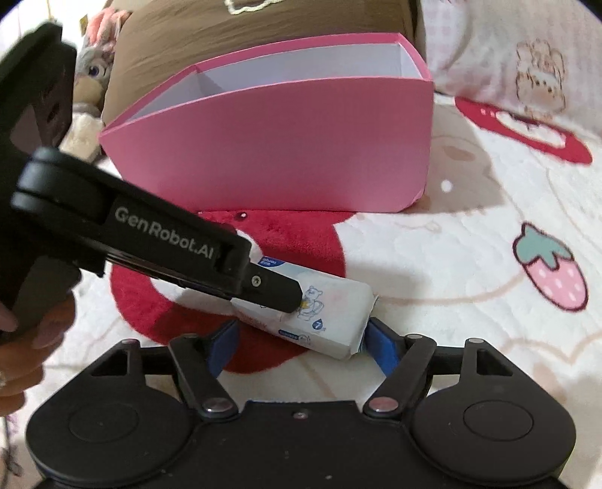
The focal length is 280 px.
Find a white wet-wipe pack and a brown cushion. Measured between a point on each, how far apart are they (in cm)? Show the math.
White wet-wipe pack: at (331, 308), depth ≈ 13.6 cm
Brown cushion: at (245, 34), depth ≈ 30.9 cm
Offset in the image plane ≈ 37.2 cm
Depth offset = 30.9 - 13.6 = 17.3 cm
Distance = sqrt(offset in the image plane^2 + depth offset^2) = sqrt(37.2^2 + 17.3^2) = 41.0 cm
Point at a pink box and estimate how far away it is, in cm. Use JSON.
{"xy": [282, 150], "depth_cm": 18.4}
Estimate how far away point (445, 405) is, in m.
0.05
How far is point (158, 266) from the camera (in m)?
0.07
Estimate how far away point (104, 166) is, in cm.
42.4
